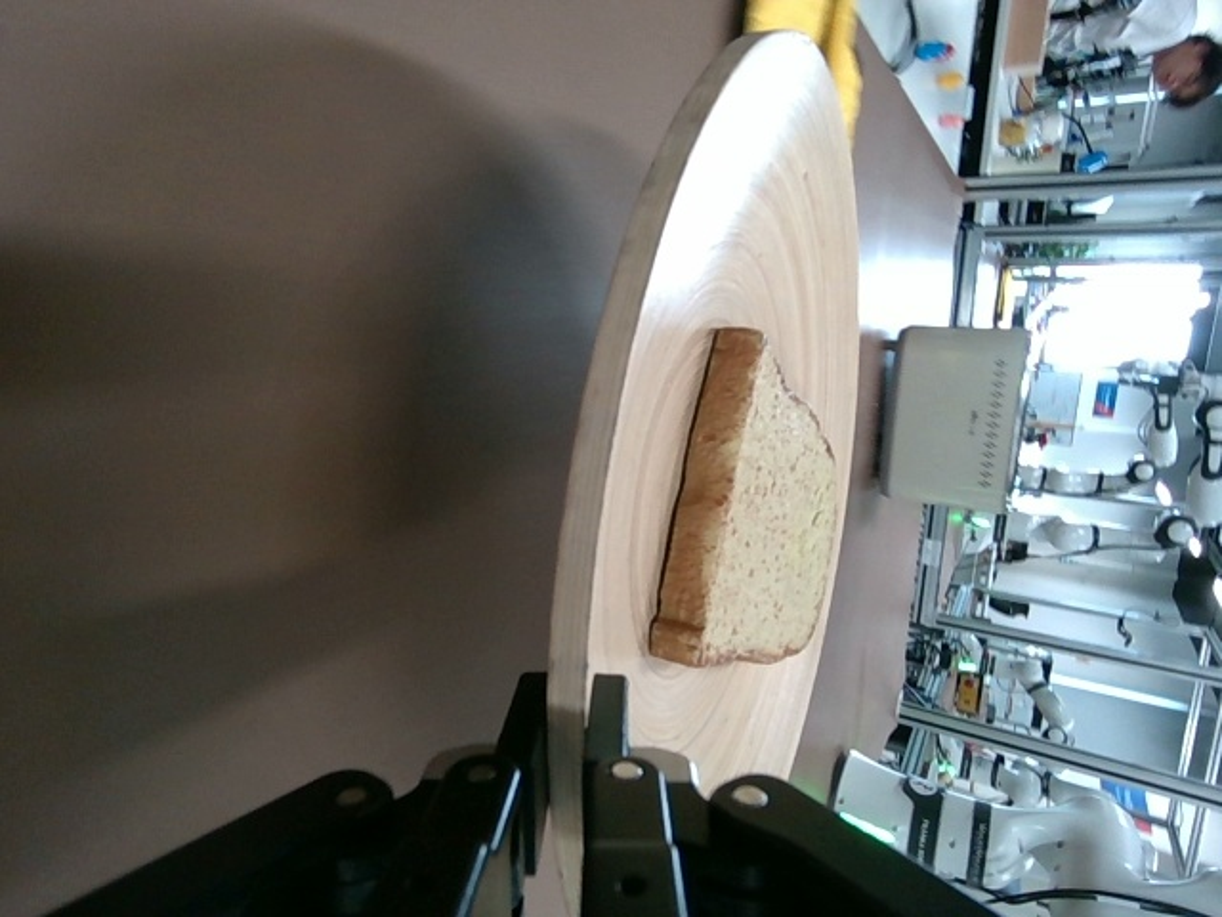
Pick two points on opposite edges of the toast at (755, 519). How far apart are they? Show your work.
Real size ~ 10.6 cm
Opposite edges: (728, 661), (784, 376)
Size in the image = sqrt((784 - 728)**2 + (661 - 376)**2) = 290 px
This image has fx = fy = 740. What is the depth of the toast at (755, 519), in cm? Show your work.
Depth = focal length * real size / size in the image = 740 * 10.6 / 290 = 27.0 cm
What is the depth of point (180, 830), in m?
0.196
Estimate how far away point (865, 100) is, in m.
0.745
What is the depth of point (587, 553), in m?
0.140
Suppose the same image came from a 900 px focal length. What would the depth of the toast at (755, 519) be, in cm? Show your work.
Depth = focal length * real size / size in the image = 900 * 10.6 / 290 = 32.9 cm
